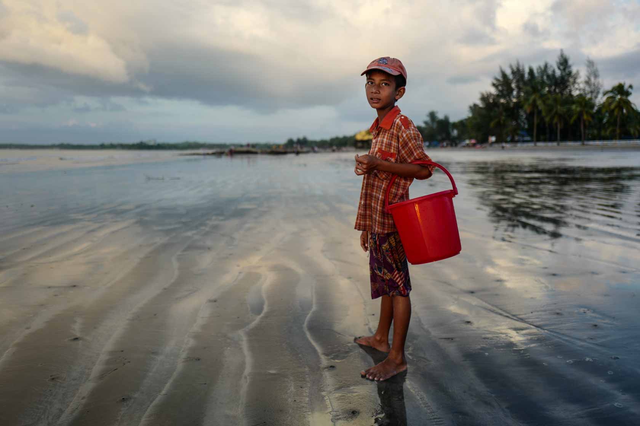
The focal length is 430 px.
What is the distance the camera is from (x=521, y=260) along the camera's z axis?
4391 mm

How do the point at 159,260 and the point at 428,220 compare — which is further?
the point at 159,260

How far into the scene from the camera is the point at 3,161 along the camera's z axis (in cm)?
2916

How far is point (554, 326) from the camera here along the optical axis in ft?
9.39

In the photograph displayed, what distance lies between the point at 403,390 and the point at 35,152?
80383mm

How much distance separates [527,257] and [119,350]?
12.7 ft

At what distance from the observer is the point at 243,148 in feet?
242

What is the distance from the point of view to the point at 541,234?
18.0 ft

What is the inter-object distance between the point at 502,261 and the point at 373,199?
2.54 m

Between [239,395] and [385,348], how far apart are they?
0.94 m

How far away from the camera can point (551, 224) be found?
6105 millimetres

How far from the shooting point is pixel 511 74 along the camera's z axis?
74500 mm

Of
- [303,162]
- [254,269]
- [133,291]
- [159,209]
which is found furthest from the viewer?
[303,162]

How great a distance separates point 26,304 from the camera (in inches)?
126

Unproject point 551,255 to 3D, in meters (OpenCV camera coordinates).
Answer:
(2.44, 0.45, 4.54)

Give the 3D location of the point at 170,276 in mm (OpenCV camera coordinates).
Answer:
(-1383, 585, 3967)

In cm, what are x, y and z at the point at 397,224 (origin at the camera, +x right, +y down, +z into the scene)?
(41, 6, 229)

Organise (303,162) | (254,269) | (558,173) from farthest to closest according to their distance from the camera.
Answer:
1. (303,162)
2. (558,173)
3. (254,269)

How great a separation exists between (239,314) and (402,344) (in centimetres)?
127

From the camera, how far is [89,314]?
3.06 m

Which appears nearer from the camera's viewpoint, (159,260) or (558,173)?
(159,260)

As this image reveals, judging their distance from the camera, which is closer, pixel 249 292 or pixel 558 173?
pixel 249 292

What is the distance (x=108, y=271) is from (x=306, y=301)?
2023 millimetres
